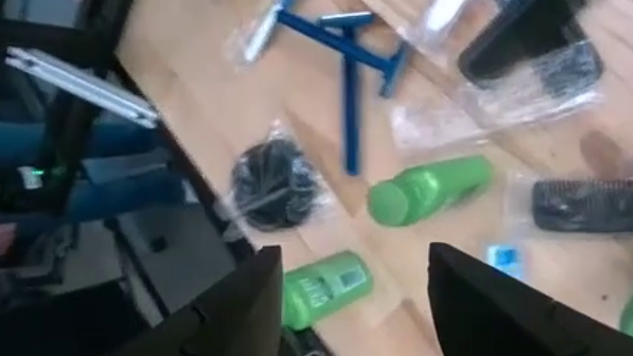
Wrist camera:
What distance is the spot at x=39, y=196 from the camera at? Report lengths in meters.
0.639 meters.

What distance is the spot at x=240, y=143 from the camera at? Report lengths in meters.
0.426 meters.

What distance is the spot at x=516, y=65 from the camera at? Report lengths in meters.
0.266 meters.

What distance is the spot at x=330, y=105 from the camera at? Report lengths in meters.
0.358 meters.

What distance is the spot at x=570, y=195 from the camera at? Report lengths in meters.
0.256 meters.

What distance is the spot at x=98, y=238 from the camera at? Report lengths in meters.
2.430 meters.

